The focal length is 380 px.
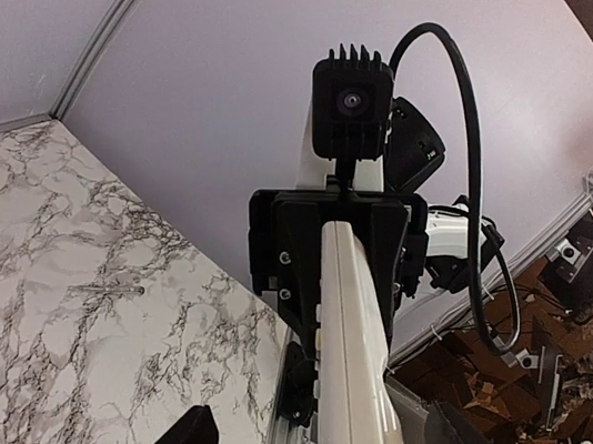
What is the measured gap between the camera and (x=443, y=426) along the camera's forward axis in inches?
3.03

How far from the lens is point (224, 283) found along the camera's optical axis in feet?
2.501

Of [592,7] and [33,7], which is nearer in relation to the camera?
[33,7]

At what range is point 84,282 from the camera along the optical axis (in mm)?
500

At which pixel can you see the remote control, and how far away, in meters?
(357, 334), 0.106 meters

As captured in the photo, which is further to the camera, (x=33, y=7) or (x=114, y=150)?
(x=114, y=150)

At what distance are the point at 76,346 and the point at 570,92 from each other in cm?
98.5

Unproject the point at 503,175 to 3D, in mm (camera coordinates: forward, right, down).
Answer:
(695, 429, -98)

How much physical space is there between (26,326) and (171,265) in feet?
1.059

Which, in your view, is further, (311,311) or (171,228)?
(171,228)

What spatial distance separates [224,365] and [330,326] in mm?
538

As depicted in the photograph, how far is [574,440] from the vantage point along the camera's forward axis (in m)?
2.474

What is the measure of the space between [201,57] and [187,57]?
0.104 feet

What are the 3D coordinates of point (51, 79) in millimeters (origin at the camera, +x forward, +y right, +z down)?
(638, -518, -300)

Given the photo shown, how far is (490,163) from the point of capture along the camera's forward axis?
2.263 feet

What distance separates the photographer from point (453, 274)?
0.508 meters

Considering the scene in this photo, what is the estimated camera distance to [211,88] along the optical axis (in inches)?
27.66

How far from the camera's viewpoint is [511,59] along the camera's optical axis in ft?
2.000
